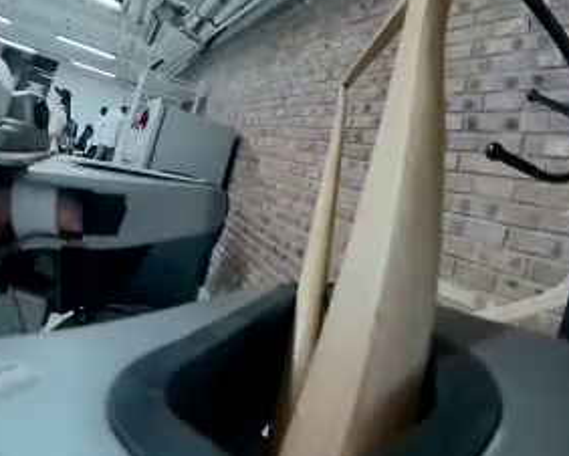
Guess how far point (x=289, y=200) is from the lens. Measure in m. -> roughly 1.42 m
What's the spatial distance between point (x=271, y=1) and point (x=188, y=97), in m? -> roughly 1.55 m
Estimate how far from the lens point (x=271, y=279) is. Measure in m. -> roughly 1.48 m
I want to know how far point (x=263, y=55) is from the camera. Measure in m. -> roughly 1.90 m
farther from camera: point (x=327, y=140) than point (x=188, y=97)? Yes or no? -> no
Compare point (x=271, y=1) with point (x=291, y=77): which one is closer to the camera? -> point (x=291, y=77)
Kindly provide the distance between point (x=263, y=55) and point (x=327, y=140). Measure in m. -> roughly 1.13 m
